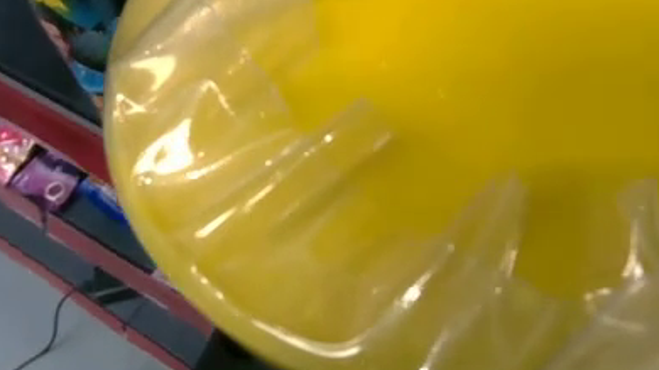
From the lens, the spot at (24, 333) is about one hundred thirty-two centimetres away.
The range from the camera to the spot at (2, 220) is one hundred forty-three centimetres.
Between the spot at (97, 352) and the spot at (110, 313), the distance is ten centimetres.
